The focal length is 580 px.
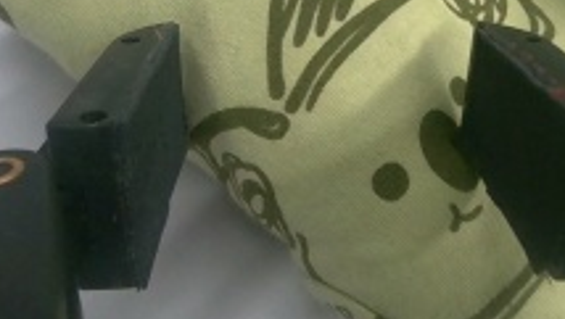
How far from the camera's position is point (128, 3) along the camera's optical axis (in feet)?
0.33

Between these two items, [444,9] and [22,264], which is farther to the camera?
[444,9]

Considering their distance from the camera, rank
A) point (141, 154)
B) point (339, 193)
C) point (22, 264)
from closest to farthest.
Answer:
point (22, 264) → point (141, 154) → point (339, 193)

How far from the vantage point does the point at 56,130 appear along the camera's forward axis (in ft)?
0.23

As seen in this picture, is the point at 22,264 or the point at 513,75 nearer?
the point at 22,264

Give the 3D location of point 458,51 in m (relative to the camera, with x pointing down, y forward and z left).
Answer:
(-0.020, 0.102, -0.032)

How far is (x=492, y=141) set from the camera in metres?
0.09

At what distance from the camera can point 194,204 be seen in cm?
13.5

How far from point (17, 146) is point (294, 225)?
66 mm

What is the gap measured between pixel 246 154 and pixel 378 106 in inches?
0.94

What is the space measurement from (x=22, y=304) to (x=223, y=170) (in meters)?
0.06

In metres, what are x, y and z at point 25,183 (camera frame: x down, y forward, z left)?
(0.003, 0.068, 0.030)

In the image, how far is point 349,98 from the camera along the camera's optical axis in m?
0.10

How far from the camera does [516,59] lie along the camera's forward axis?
84 mm

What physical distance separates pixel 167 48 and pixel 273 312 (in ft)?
0.23

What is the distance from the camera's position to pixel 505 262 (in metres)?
0.10

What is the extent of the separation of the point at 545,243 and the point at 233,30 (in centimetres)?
5.9

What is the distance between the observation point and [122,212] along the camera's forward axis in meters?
0.07

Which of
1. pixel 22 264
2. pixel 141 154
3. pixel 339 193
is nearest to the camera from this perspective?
pixel 22 264

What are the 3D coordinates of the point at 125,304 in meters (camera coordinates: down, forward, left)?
(0.031, 0.127, 0.033)

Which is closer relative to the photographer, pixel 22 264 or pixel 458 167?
pixel 22 264

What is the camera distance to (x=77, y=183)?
73 mm
